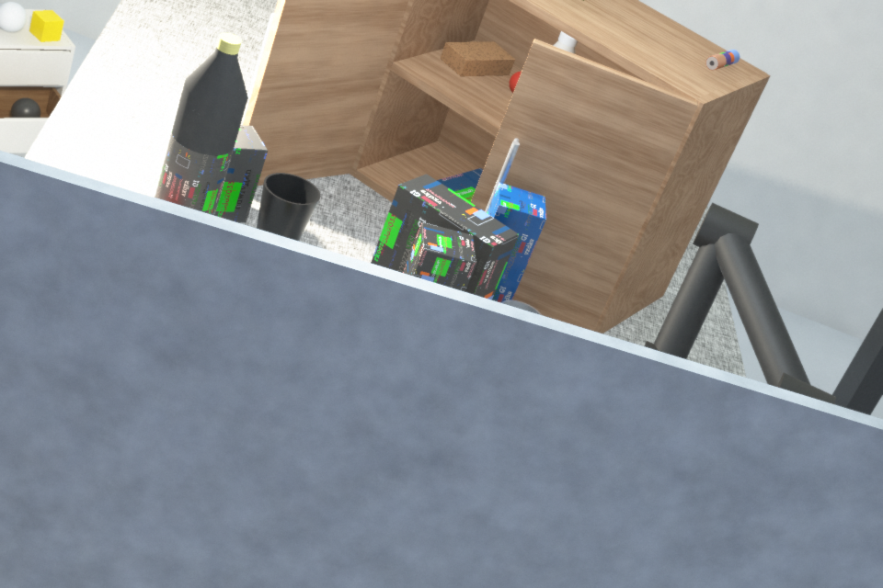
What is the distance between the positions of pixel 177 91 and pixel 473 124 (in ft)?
1.647

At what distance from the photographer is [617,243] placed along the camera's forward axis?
2.202m

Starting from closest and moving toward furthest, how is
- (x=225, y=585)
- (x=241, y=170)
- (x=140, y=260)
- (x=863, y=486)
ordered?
(x=140, y=260), (x=863, y=486), (x=225, y=585), (x=241, y=170)

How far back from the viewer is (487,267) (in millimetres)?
2024

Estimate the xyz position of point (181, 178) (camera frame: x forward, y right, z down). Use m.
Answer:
(2.083, -0.357, -0.158)

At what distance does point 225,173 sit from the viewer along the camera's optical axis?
2.113 meters

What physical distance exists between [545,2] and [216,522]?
0.962m

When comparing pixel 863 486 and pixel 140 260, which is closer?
pixel 140 260

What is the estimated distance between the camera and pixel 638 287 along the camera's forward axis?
2.337m

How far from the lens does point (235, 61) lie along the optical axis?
2.027 m

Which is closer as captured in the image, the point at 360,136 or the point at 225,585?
the point at 225,585

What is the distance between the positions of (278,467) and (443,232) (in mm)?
476

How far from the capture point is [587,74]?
6.843 feet

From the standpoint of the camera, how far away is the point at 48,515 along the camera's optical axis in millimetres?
1674

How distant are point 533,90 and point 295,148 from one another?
432 millimetres

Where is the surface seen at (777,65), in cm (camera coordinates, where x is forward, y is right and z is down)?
(427.1, 94.6, -64.3)

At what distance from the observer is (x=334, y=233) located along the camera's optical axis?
230.9cm
